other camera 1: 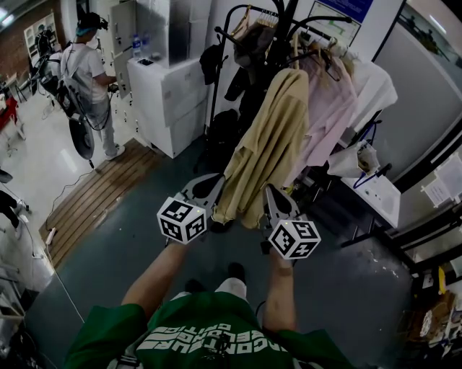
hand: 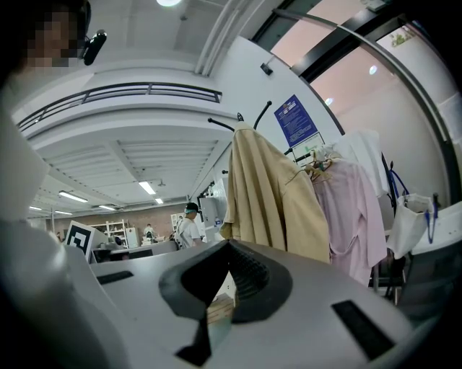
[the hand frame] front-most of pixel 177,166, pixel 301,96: pixel 301,96
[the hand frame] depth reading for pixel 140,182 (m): 2.05
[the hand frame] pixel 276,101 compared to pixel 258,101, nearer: pixel 276,101
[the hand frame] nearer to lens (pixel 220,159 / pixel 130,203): pixel 220,159
